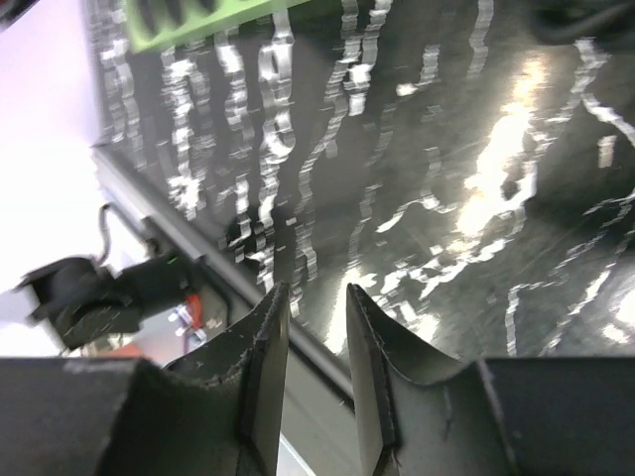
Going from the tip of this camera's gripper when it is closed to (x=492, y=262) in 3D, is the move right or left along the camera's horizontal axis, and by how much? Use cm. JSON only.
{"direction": "right", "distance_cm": 8.3}

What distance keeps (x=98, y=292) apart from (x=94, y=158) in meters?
0.329

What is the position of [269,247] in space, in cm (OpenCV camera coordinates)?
(-4.3, 0.4, 32.0)

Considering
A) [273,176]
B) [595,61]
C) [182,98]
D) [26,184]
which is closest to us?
[595,61]

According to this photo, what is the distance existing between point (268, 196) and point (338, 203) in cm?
7.5

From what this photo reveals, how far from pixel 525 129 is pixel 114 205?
0.605m

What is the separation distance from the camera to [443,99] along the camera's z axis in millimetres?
178

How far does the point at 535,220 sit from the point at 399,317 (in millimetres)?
102

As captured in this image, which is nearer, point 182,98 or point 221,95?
point 221,95

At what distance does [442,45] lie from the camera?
0.171 metres

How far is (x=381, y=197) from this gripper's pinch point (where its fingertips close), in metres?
0.092

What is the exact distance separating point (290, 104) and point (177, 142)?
0.595 feet

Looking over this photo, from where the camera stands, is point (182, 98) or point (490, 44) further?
point (182, 98)

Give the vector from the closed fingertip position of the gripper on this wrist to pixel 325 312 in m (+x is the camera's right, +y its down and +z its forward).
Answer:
(0.005, 0.034, 0.142)

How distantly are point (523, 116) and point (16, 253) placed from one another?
0.740m

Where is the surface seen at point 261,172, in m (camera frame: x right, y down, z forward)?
(-0.046, -0.054, 0.297)

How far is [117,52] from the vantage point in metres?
0.425

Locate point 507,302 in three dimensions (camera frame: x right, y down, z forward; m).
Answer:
(0.089, 0.029, 0.184)

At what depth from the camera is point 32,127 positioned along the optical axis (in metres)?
0.548

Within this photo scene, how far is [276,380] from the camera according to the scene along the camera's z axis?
10.4 cm

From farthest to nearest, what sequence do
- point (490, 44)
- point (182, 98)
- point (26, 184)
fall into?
point (26, 184)
point (182, 98)
point (490, 44)

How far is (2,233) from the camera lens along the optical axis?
591mm

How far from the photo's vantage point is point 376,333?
9.5 centimetres

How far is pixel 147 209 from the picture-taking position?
0.505 m

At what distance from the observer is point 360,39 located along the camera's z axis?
199mm

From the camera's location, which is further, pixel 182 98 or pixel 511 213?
pixel 182 98

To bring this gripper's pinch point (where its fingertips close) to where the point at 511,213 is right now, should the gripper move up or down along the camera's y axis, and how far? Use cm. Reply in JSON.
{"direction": "up", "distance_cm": 3.2}
